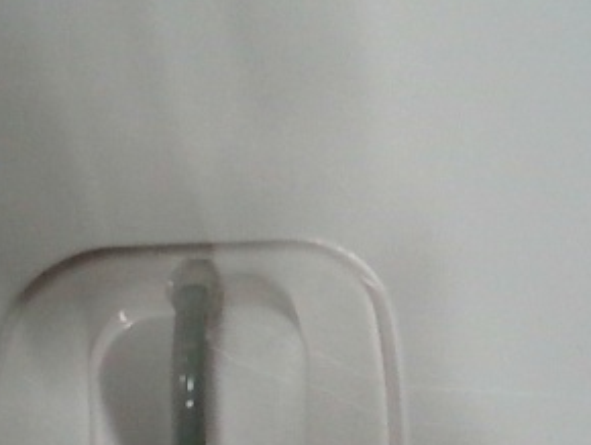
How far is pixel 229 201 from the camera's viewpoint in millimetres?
196

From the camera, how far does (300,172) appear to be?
0.656ft

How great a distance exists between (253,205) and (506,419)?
0.103 meters

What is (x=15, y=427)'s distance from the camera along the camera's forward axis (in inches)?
6.53

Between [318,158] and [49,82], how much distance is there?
0.068 meters

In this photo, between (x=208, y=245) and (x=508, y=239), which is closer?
(x=208, y=245)

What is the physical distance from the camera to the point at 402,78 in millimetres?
203

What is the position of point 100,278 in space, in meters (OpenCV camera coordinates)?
(-0.043, 0.012, 0.170)

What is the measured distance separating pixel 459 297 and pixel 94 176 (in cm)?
10.6

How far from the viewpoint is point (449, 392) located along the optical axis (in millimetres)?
229

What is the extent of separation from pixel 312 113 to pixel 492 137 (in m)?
0.050

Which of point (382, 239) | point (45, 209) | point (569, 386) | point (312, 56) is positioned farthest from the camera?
point (569, 386)

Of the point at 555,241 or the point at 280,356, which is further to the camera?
the point at 555,241

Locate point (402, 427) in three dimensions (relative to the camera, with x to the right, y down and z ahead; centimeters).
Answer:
(3.0, 5.8, 22.2)

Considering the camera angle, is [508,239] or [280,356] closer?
[280,356]

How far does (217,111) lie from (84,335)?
0.061 m

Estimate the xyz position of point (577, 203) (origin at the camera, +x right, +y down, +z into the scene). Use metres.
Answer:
(0.077, -0.005, 0.222)

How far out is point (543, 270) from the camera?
0.226 metres

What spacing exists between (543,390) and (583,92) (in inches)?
3.40

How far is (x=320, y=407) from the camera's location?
0.192 metres

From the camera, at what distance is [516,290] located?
8.93 inches

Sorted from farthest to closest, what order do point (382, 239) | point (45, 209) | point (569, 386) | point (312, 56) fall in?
point (569, 386) > point (382, 239) > point (312, 56) > point (45, 209)

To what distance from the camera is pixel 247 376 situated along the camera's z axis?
184mm
